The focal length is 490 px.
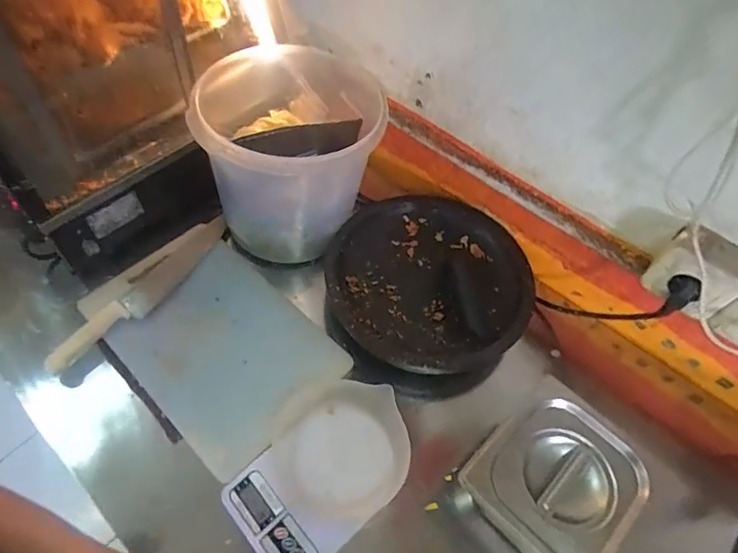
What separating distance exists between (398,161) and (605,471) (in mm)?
513

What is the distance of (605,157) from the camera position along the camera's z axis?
606 millimetres

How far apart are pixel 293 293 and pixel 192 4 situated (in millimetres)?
430

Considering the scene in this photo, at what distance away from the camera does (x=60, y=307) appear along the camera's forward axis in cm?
69.2

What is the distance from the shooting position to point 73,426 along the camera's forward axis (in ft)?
2.514

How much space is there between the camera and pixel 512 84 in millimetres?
660

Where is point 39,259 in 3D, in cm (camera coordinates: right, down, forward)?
(-51.1, -2.7, 72.0)

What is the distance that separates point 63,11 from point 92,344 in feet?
1.363

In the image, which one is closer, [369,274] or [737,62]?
[737,62]

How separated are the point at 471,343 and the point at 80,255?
0.607 m

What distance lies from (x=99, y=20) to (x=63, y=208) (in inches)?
9.50

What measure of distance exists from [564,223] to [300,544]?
51.9 cm

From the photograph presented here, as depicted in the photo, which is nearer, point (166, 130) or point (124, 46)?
point (124, 46)

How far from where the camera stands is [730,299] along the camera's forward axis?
559 millimetres

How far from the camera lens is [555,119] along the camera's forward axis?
64.6 centimetres

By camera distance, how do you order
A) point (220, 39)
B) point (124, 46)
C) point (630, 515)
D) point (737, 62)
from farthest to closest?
point (220, 39) > point (124, 46) > point (630, 515) > point (737, 62)

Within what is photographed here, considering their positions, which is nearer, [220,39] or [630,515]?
[630,515]

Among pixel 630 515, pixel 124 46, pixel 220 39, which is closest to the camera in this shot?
pixel 630 515

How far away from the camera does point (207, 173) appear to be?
0.712 m

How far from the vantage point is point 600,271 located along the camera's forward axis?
2.294ft

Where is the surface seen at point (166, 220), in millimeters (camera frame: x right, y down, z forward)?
(-326, -90, 760)

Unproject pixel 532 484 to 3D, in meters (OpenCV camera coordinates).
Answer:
(0.175, 0.224, 0.540)

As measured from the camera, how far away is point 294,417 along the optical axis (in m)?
0.605
